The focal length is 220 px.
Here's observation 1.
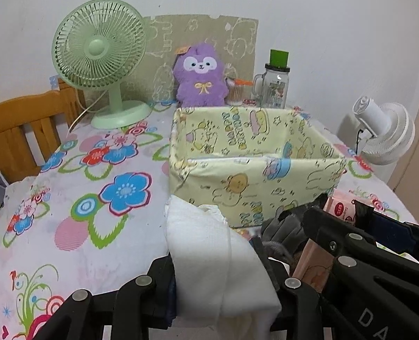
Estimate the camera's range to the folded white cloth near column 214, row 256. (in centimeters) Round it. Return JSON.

{"answer_cm": 8}

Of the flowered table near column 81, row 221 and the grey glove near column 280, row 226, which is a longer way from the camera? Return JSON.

{"answer": "flowered table"}

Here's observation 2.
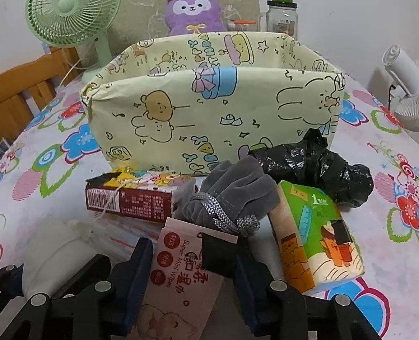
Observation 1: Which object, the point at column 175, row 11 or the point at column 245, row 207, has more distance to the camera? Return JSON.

{"answer": "point at column 175, row 11"}

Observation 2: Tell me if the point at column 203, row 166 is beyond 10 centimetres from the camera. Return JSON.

{"answer": true}

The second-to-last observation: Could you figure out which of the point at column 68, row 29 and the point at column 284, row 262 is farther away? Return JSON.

{"answer": "point at column 68, row 29"}

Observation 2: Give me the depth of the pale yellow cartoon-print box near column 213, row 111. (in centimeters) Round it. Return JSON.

{"answer_cm": 15}

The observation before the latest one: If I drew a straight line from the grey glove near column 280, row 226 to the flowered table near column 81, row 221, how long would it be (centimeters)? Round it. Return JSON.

{"answer_cm": 26}

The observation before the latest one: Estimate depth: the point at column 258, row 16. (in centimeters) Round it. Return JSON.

{"answer_cm": 54}

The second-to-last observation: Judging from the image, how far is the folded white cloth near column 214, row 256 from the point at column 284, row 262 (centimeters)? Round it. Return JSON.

{"answer_cm": 12}

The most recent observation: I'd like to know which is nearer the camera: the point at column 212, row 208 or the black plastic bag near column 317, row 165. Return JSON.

{"answer": "point at column 212, row 208"}

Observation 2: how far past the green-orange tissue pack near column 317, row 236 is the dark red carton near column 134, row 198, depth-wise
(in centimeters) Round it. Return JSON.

{"answer_cm": 2}

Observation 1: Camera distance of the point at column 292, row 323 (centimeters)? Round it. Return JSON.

{"answer_cm": 6}

